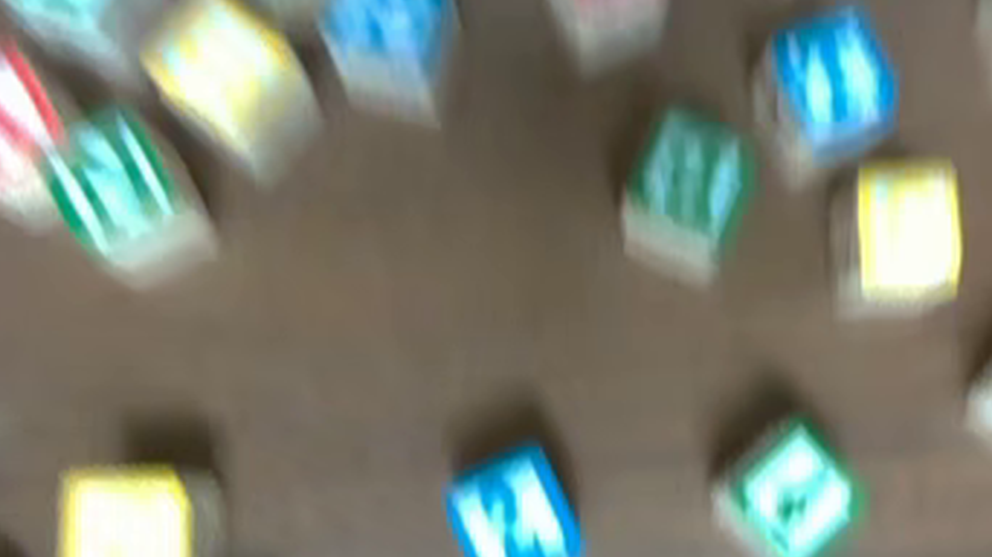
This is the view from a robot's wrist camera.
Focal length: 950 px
> For my lab report, what is the width of the green-topped block at pixel column 688, row 195?
3 cm
> Actual length of the green-topped block at pixel column 688, row 195, please.
5 cm
> Guess how far the green-topped block at pixel column 688, row 195 is from the lens.
26 cm
